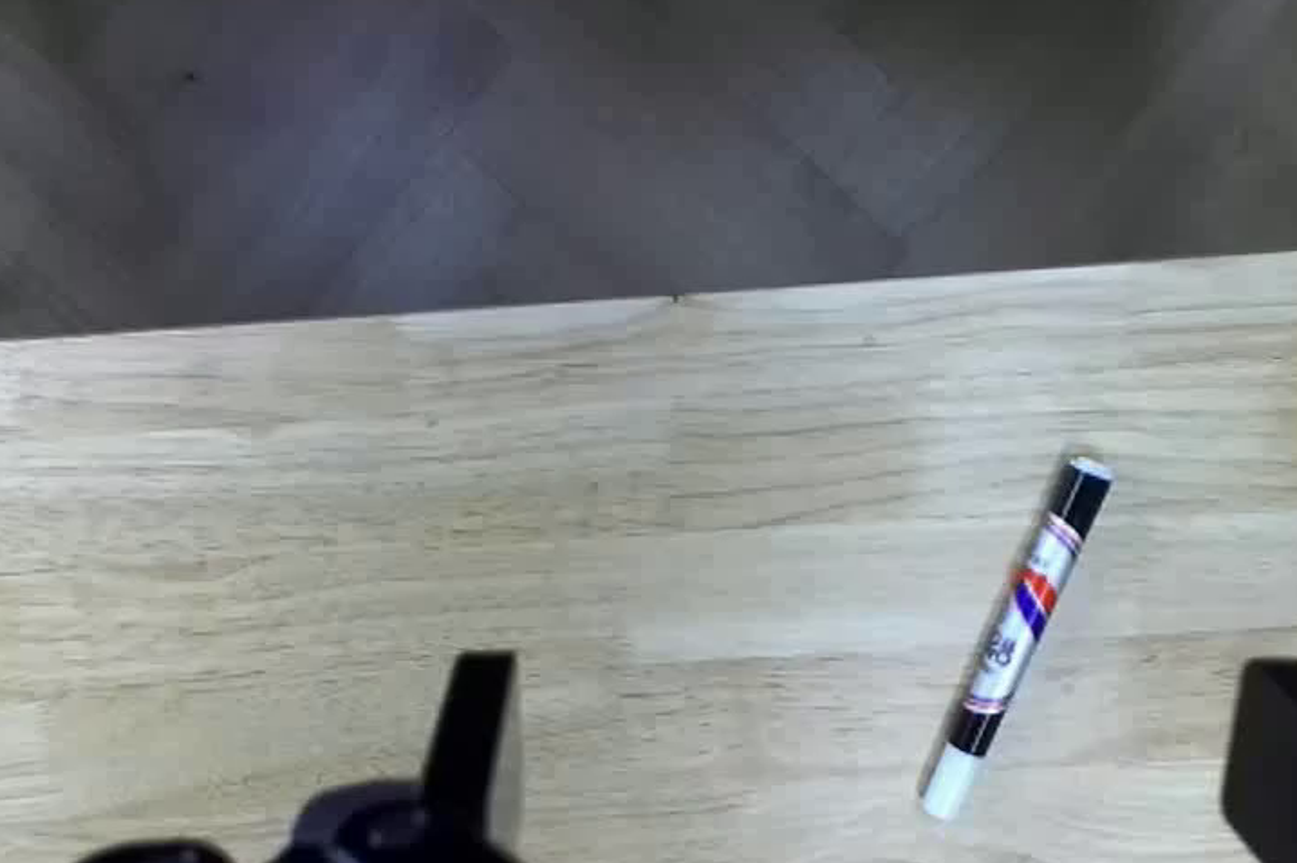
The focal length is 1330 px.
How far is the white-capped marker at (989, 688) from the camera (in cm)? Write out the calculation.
True size ≈ 14.8 cm
Edge pixels: (932, 815), (1094, 459)
Size in pixels = √((1094 - 932)² + (815 - 459)²) = 391 px
Depth = focal length × true size / size in pixels = 1330 × 14.8 / 391 = 50.3 cm
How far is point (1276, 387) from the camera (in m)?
0.479
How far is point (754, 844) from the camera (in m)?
0.526
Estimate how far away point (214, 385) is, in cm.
49.1
